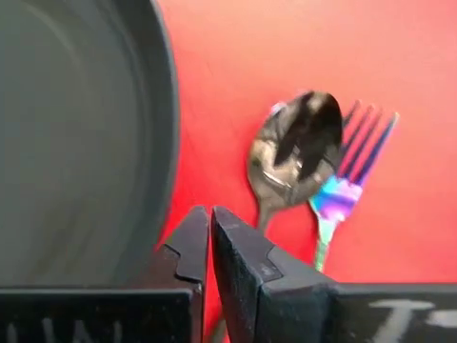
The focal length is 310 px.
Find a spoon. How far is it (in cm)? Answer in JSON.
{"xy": [294, 152], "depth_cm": 13.8}
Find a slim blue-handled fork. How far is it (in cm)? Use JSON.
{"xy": [334, 200], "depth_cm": 14.7}
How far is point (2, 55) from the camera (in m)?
0.15
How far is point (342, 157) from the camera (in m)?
0.15
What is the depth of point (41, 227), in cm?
14.3
